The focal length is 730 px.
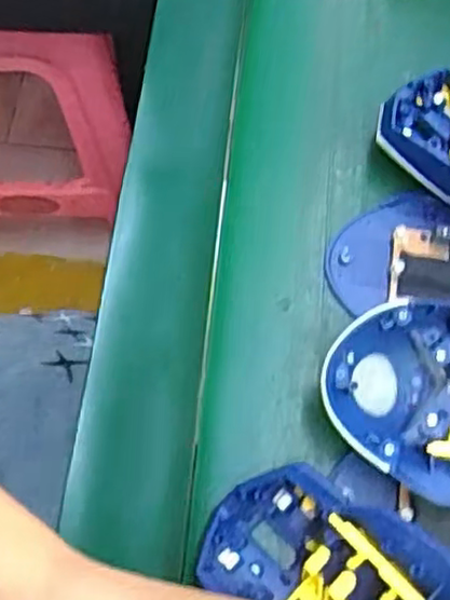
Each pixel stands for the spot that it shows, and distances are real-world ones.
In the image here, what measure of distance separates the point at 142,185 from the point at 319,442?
0.490 ft

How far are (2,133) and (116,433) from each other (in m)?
1.026

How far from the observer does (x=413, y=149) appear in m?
0.338

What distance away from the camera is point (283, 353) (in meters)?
0.341

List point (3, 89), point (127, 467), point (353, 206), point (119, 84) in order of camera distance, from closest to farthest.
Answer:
point (127, 467), point (353, 206), point (119, 84), point (3, 89)

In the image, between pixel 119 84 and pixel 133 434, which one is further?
pixel 119 84

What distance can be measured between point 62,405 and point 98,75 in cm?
47.3

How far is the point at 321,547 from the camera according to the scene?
0.945 ft

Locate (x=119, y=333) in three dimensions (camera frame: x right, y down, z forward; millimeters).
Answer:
(-48, 15, 339)

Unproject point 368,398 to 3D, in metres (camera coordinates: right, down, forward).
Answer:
(0.062, 0.042, 0.319)

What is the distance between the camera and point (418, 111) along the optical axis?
35.8cm

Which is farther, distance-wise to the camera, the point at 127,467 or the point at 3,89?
the point at 3,89

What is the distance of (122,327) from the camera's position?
1.118ft

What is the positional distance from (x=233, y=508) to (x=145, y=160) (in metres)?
0.173

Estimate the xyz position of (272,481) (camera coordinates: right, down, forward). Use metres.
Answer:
(0.019, 0.072, 0.298)

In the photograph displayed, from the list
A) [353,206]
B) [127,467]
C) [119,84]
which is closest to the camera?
[127,467]

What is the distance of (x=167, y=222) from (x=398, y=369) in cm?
12.8

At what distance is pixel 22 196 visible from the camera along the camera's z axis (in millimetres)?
993

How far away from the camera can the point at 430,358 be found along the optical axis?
316mm

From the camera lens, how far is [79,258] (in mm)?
1153

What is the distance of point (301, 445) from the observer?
325 mm

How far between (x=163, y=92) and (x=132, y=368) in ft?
0.495
